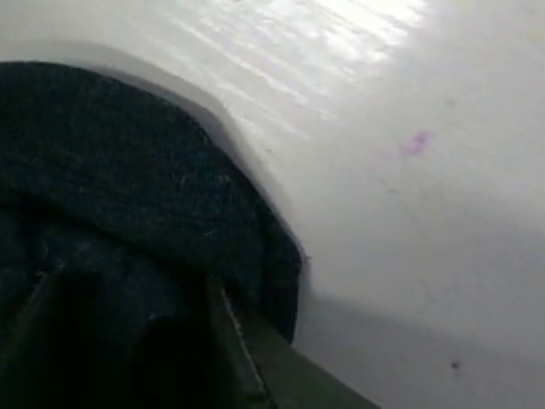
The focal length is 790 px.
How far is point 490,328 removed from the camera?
0.127 metres

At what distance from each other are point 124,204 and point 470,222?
57 millimetres

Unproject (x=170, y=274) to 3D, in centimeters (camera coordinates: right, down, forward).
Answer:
(-1.8, 1.2, 13.9)

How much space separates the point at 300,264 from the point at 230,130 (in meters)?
0.026

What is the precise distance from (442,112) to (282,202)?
0.032 metres

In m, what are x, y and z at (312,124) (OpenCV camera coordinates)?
(0.006, -0.013, 0.127)

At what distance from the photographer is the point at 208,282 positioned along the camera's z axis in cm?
13.8

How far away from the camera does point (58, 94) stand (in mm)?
139

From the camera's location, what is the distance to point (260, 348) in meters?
0.108

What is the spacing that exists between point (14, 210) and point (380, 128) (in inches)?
2.80

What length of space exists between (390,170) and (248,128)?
0.082 ft

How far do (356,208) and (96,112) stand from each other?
48 millimetres

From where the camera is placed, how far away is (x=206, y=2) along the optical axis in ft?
0.419

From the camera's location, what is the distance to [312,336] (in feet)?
0.471

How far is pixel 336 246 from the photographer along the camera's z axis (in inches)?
5.27

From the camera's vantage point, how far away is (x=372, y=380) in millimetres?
141

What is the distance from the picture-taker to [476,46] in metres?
0.111

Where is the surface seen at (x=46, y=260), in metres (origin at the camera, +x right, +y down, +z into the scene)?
(-0.042, 0.010, 0.143)

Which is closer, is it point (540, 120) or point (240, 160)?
point (540, 120)
